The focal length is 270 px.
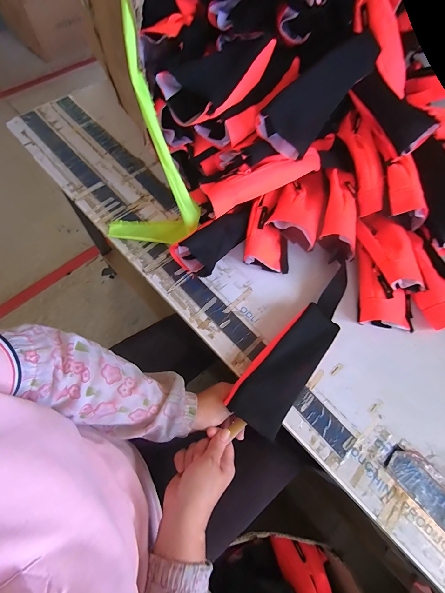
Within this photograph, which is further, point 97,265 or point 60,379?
point 97,265

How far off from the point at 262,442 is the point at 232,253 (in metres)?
0.369

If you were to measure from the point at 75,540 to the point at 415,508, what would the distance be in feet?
1.491

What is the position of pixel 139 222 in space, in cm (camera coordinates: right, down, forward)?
(-17.2, -15.2, 55.9)

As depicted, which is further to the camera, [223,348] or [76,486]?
[223,348]

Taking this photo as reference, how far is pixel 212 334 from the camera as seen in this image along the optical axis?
19.02 inches

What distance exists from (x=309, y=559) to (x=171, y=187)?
0.868m

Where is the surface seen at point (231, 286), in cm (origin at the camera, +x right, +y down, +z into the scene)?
(1.7, -1.9, 52.2)

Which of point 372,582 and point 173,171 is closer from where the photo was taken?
point 173,171

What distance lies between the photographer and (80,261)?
4.455 feet

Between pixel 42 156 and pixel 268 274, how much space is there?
574 mm

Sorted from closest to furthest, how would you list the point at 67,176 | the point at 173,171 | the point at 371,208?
the point at 173,171, the point at 371,208, the point at 67,176

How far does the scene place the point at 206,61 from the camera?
0.429 metres

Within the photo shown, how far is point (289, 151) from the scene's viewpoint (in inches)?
17.55

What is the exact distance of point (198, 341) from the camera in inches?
20.11

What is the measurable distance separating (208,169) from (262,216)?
0.449 feet

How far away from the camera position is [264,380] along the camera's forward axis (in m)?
0.413

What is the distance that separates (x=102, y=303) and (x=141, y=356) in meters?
0.874

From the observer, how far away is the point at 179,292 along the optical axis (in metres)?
0.509

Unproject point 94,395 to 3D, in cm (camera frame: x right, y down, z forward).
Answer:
(-15.8, 12.2, 33.4)

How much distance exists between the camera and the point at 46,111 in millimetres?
670

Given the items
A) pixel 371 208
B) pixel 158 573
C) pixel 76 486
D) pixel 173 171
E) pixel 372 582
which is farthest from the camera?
pixel 372 582

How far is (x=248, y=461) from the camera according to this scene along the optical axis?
1.646ft
